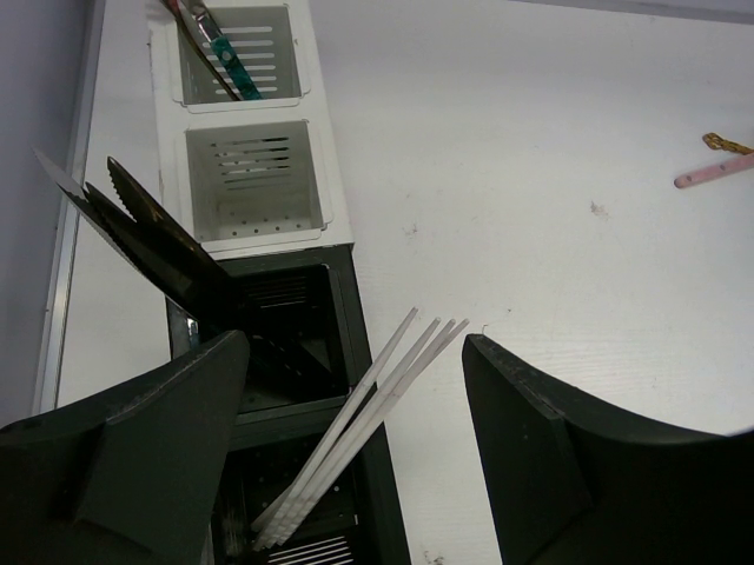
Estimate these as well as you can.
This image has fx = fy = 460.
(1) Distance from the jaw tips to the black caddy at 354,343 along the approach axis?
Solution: Something like 5.9 cm.
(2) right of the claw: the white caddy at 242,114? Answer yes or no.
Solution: no
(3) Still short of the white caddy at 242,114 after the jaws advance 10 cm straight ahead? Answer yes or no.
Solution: yes
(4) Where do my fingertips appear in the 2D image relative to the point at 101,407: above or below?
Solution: In the 2D image, the fingertips are above the point at 101,407.
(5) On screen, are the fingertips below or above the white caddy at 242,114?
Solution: The fingertips appear below the white caddy at 242,114 in the 2D image.
